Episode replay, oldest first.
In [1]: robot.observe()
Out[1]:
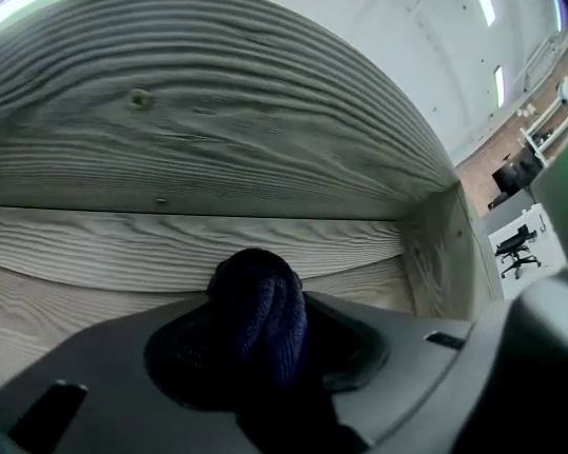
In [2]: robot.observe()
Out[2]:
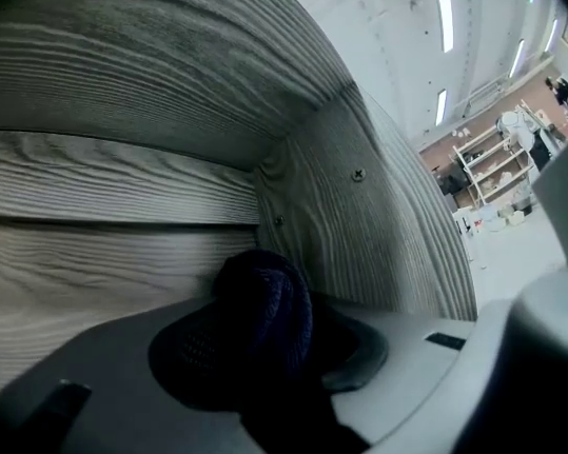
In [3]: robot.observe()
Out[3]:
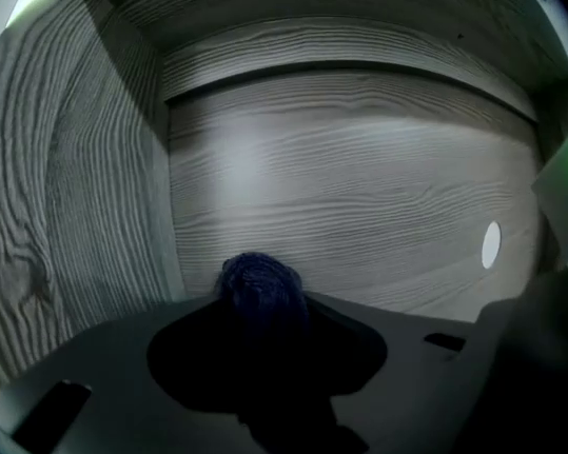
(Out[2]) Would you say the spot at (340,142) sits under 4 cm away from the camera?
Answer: No.
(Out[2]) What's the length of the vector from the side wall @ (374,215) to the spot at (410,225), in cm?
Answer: 2
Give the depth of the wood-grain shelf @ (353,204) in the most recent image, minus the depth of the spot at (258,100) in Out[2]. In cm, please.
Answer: 2
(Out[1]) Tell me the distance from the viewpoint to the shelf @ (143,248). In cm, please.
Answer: 8
